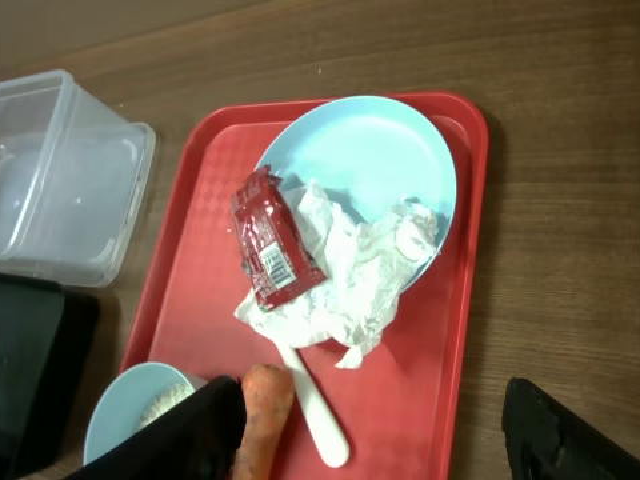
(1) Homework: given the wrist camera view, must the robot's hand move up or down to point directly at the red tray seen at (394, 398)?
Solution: Down
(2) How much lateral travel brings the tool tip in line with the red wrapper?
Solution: Left 7.0 centimeters
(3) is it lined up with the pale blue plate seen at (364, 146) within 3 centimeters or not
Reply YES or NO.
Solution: YES
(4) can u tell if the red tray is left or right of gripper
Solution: Right
